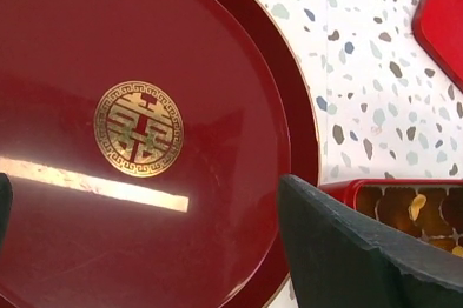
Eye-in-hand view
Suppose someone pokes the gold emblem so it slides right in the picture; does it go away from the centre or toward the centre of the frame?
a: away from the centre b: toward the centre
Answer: b
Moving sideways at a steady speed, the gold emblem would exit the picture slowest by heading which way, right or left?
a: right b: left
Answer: a
